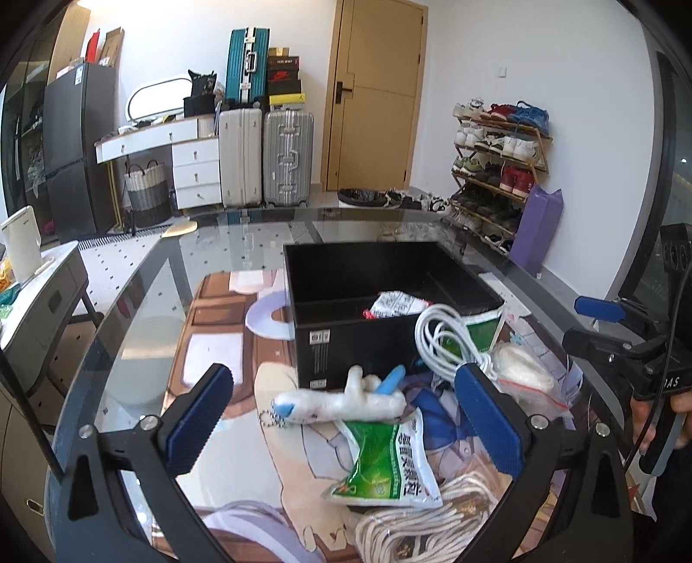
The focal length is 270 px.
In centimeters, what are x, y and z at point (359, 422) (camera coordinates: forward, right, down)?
(16.2, 1.0, 9.0)

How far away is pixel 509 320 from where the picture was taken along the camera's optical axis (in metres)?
0.30

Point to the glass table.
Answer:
[142,298]

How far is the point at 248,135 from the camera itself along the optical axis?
4.819 ft

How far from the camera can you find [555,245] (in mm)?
1227

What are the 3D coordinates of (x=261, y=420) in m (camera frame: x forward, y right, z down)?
(0.172, -0.061, 0.098)

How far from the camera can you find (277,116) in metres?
1.46

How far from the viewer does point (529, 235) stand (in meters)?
1.18

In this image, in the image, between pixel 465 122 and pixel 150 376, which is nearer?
pixel 150 376

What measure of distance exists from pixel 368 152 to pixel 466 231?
205.4cm

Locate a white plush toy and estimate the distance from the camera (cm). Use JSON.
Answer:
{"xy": [342, 401], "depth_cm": 16.0}

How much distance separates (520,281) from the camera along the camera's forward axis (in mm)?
398

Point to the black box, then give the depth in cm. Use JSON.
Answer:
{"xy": [342, 347], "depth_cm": 17.5}

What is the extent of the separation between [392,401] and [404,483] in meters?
0.06

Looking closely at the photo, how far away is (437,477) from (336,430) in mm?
82

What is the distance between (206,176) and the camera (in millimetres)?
1540

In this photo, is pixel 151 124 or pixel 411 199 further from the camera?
pixel 411 199

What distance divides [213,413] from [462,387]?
0.324 feet

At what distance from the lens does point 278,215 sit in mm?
553
